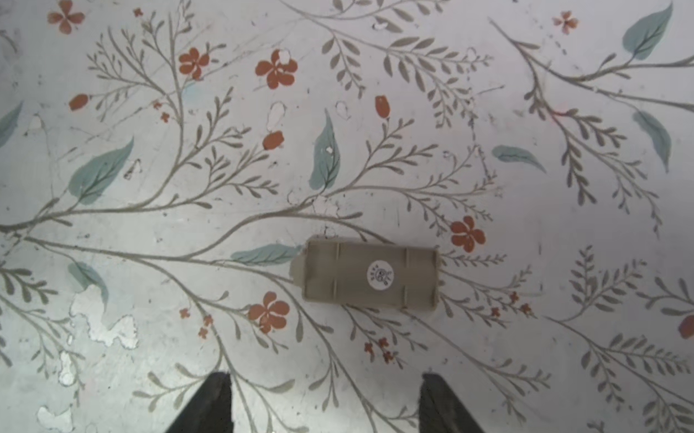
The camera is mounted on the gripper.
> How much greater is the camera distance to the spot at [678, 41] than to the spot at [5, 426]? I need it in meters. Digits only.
0.033
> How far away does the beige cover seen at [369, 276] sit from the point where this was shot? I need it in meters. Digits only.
0.156
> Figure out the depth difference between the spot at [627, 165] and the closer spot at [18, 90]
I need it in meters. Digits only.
0.027
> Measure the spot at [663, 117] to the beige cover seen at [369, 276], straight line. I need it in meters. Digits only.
0.149
